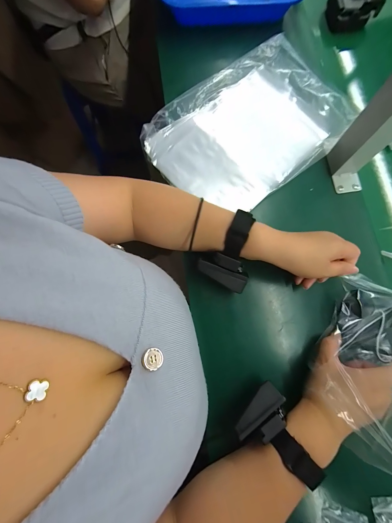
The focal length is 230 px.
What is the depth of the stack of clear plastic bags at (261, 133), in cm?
39.2
